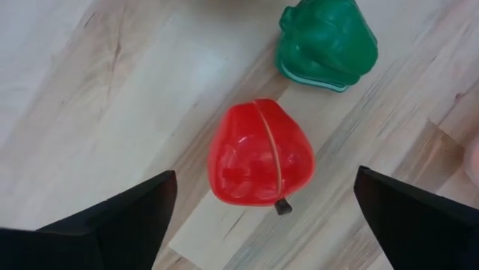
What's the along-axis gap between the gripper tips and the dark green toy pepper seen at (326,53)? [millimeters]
Something like 31 mm.
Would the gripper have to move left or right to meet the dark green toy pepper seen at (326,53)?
I'm going with right.
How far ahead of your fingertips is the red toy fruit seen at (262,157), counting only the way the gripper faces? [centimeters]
Close to 1.1 cm.
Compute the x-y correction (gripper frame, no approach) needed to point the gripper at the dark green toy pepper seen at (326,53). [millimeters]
Go 32 mm right and 54 mm up.
